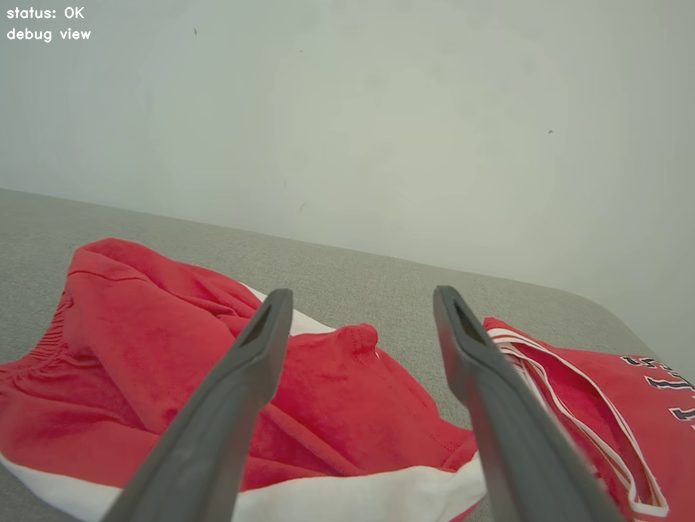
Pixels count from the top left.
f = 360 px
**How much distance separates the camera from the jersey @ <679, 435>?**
8.6 in

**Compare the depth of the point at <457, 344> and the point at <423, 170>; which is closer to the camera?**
the point at <457, 344>

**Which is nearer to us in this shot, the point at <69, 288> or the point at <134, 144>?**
the point at <69, 288>

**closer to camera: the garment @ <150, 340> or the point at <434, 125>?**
the garment @ <150, 340>

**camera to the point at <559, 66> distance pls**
20.1 in

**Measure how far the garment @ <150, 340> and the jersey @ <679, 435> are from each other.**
14.1 in

